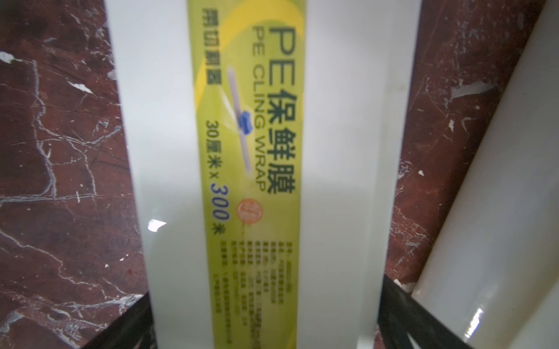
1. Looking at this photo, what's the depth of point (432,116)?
153 mm
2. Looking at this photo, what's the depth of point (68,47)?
134 mm
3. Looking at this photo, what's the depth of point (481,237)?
138 mm
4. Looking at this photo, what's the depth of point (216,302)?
69 mm
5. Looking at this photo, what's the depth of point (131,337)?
65 mm
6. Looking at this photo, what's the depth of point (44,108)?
142 mm
